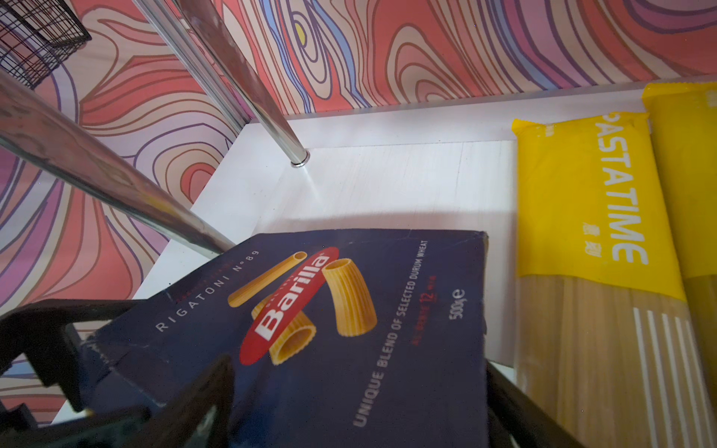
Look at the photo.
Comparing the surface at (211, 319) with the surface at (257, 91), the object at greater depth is the surface at (257, 91).
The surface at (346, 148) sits 340 millimetres from the camera.
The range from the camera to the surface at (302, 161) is 355 millimetres.
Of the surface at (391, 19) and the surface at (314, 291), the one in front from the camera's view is the surface at (314, 291).
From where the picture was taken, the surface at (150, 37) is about 487 millimetres away.
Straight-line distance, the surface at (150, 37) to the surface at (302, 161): 428 millimetres.
